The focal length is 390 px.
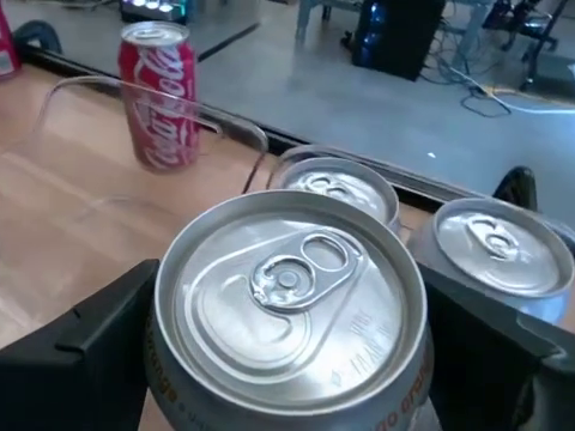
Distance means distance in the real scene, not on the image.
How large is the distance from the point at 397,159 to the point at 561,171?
89.6cm

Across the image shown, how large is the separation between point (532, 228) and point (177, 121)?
275 mm

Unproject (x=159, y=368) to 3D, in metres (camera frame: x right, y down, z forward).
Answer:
(-0.025, 0.030, 0.074)

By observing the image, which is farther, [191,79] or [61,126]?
[61,126]

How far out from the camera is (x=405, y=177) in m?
0.395

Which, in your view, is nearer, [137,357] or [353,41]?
[137,357]

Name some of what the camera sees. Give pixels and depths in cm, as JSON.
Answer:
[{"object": "gold soda can", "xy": [285, 298], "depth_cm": 8.0}]

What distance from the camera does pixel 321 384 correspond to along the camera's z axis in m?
0.072

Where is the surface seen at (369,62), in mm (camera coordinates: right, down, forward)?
(574, -1079, 2813)

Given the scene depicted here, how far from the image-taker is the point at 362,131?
7.225 ft

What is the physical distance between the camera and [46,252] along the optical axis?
0.295m

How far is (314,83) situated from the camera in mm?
2545

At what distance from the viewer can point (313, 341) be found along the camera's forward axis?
2.99 inches

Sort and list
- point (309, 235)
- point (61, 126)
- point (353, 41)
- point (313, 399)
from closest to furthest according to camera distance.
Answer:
point (313, 399)
point (309, 235)
point (61, 126)
point (353, 41)

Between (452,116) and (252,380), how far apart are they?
2.671 m

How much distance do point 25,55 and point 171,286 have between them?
1.934ft

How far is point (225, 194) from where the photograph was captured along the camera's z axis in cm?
36.7

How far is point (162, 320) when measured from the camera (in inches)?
2.99
